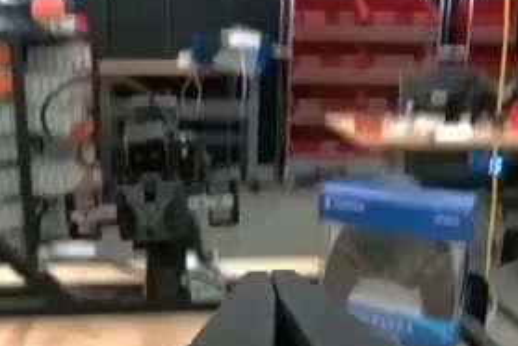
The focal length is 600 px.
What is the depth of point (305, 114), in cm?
418.6
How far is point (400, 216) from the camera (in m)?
0.658
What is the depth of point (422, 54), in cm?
414.7
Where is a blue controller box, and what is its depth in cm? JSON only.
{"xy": [401, 224], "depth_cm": 65.9}
